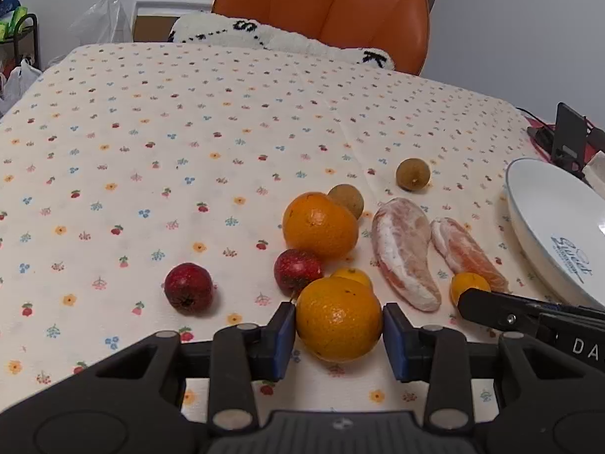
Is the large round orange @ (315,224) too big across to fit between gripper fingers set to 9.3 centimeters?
No
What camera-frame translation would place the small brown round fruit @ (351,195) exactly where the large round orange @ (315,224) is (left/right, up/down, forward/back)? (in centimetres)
2.0 centimeters left, 1.9 centimeters down, 4.5 centimeters back
